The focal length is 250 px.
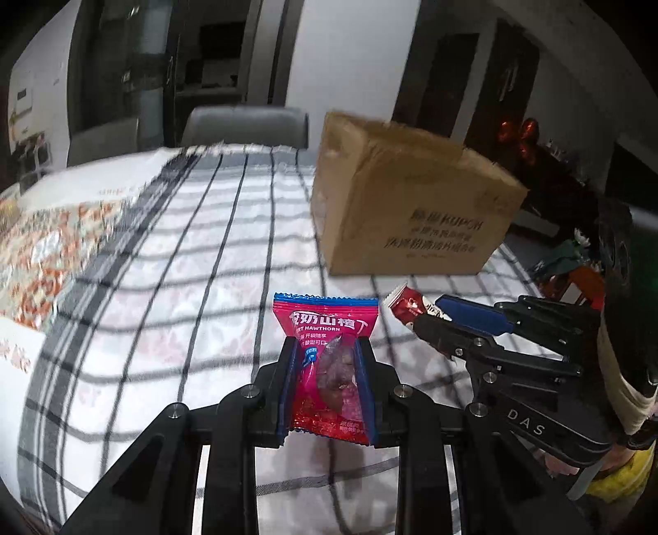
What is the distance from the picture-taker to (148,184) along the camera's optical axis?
383 millimetres

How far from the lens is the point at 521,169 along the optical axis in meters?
1.924

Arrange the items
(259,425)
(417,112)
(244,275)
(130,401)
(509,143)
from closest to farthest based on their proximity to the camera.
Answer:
(259,425), (130,401), (244,275), (509,143), (417,112)

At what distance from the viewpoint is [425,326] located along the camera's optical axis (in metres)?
0.144

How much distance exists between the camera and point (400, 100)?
110.39 inches

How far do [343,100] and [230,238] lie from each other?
1239 mm

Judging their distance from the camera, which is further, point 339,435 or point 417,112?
point 417,112

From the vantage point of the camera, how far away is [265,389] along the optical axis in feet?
0.264

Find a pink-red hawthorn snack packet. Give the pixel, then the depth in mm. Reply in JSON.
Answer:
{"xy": [326, 329], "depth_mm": 125}

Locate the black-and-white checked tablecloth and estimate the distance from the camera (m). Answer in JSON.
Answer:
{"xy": [185, 288], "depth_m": 0.230}

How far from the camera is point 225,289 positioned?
0.239m

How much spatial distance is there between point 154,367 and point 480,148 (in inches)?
112.31

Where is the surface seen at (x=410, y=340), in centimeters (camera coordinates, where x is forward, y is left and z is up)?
(23.2, -8.2, -5.9)

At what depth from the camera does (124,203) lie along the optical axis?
327 mm

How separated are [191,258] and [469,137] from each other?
2672 millimetres

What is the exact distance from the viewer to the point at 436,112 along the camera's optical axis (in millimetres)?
2409

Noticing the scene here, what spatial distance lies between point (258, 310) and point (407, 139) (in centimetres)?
29.6

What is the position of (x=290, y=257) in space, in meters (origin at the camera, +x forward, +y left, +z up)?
(0.288, 0.041, 0.026)

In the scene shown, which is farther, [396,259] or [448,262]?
[448,262]
